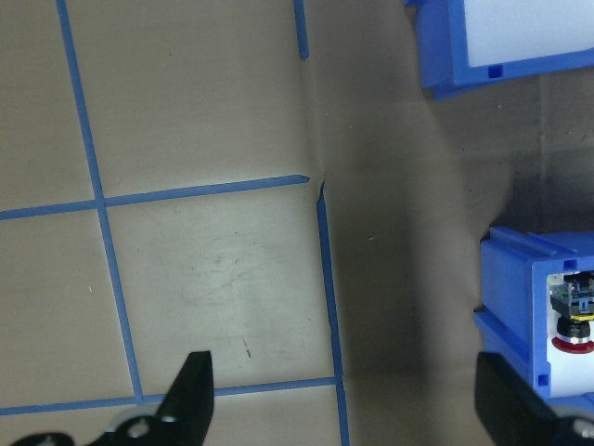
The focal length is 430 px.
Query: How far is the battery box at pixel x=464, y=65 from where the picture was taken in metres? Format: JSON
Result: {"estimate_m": 0.306}
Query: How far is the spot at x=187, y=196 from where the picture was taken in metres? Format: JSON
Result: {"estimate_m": 0.467}
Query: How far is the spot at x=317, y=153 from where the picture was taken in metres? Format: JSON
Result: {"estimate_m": 0.455}
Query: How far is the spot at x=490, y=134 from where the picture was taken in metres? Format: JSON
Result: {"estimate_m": 0.446}
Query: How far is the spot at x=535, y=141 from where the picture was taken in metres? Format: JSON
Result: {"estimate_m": 0.446}
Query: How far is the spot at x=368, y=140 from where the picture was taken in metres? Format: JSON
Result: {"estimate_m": 0.451}
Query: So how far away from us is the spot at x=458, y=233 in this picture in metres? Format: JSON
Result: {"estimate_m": 0.466}
